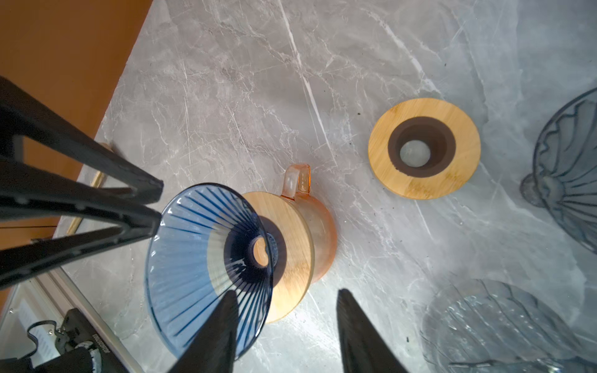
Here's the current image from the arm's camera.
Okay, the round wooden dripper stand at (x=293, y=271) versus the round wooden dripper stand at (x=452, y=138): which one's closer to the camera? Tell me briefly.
The round wooden dripper stand at (x=293, y=271) is the nearer one.

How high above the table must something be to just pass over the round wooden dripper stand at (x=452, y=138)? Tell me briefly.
Its top is 27 mm up.

